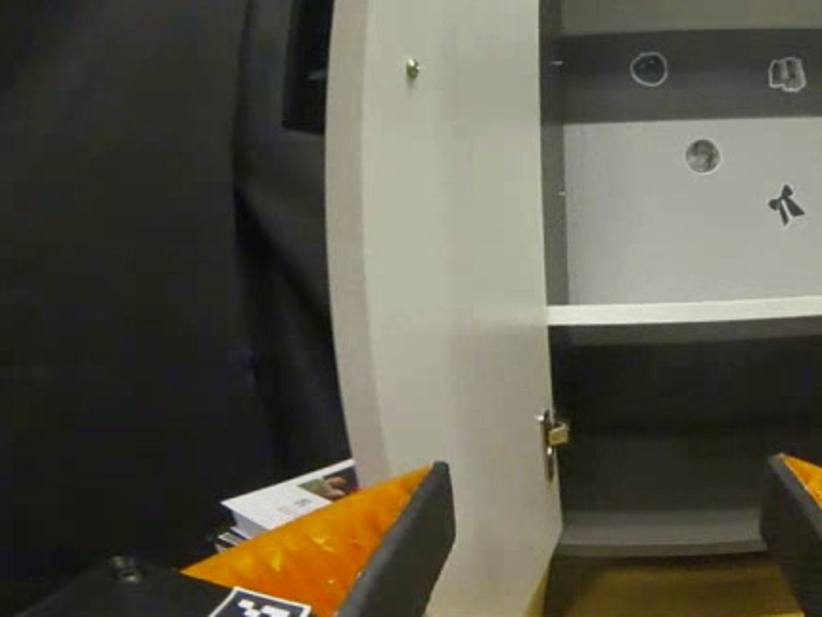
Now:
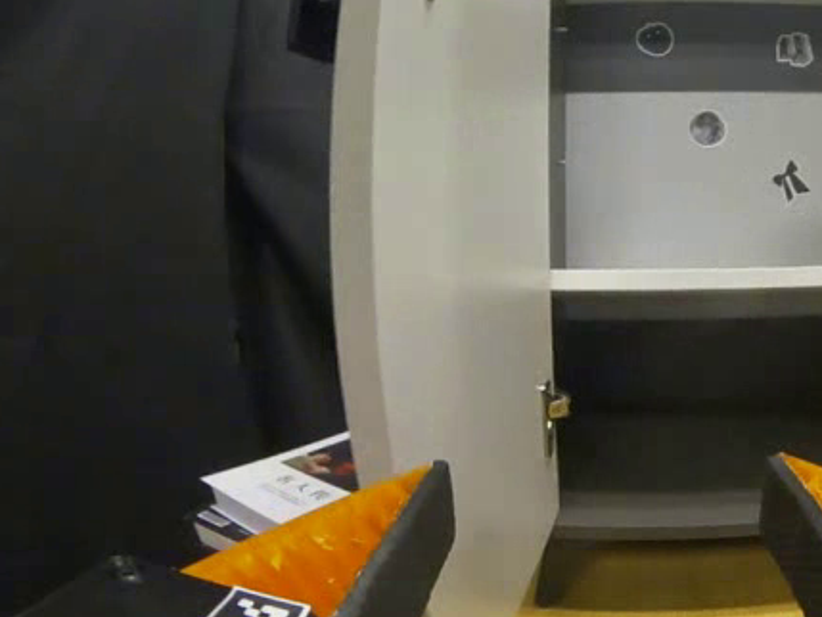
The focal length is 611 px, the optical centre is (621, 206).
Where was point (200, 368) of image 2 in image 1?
[215, 393]
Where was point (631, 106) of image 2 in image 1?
[627, 136]
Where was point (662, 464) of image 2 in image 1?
[661, 485]
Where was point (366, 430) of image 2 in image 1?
[366, 471]
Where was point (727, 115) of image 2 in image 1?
[722, 142]
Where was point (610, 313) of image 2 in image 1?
[609, 340]
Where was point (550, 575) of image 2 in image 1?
[555, 591]
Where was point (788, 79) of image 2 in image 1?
[781, 104]
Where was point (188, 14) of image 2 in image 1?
[192, 48]
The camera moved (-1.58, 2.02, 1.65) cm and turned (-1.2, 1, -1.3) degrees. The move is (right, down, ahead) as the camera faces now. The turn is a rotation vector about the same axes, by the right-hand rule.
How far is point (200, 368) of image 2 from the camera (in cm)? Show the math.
In image 1: (215, 393)
Lens distortion: too large to triangulate
Depth ≈ 71.7 cm
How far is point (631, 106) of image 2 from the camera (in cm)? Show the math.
In image 1: (627, 136)
Lens distortion: too large to triangulate
Depth ≈ 69.6 cm
